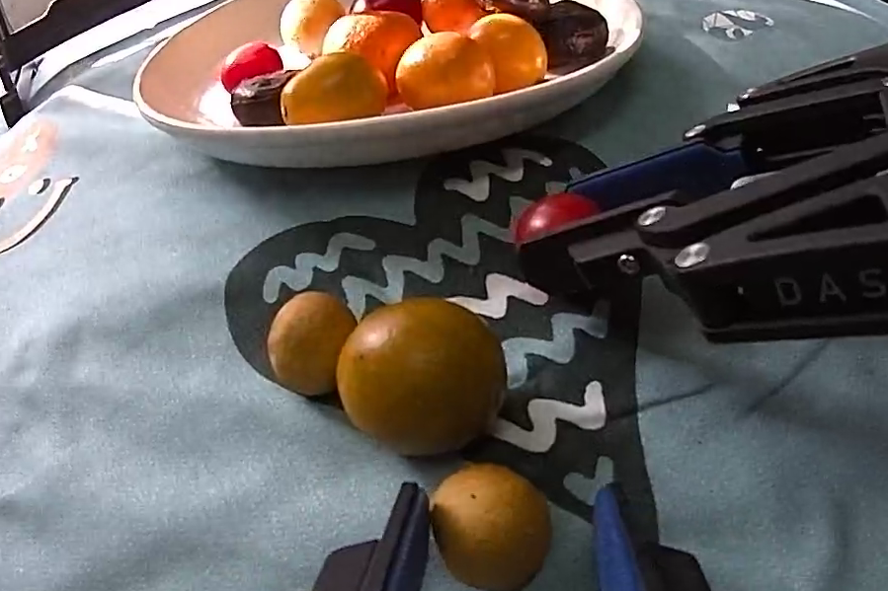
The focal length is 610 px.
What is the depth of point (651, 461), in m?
0.147
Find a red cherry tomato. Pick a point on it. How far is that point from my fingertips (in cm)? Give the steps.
Where the fingertips would meet: at (508, 502), depth ≈ 13.1 cm
Red cherry tomato: at (549, 214), depth ≈ 16.5 cm
Forward = object depth - fingertip depth = 16.5 - 13.1 = 3.4 cm
Right of the fingertips ≈ 1.1 cm
Down from the fingertips ≈ -7.0 cm
Total distance = sqrt(forward^2 + right^2 + down^2) = sqrt(3.4^2 + 1.1^2 + (-7.0)^2) = 7.9 cm
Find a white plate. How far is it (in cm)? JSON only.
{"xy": [182, 98], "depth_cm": 25.1}
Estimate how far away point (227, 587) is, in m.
0.126
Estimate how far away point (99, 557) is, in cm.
12.7
